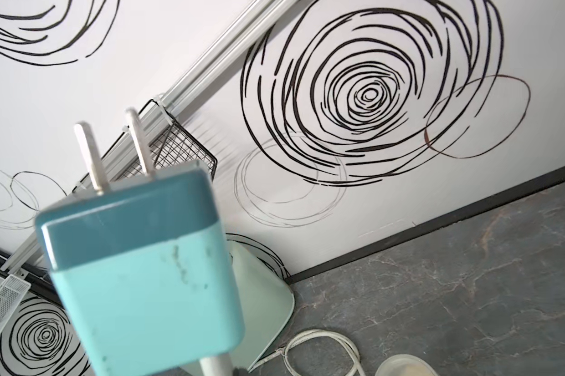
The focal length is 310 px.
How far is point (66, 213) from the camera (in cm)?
6.4
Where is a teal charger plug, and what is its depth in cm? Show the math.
Pixel: (133, 238)
Edges: (50, 267), (220, 219)
Span in pixels = √((220 − 50)² + (267 − 219)²) = 177 px
Actual span ≈ 3.8 cm
Depth = focal length × actual span / span in pixels = 310 × 3.8 / 177 = 6.7 cm
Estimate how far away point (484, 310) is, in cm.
43.1
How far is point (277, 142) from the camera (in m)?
0.487
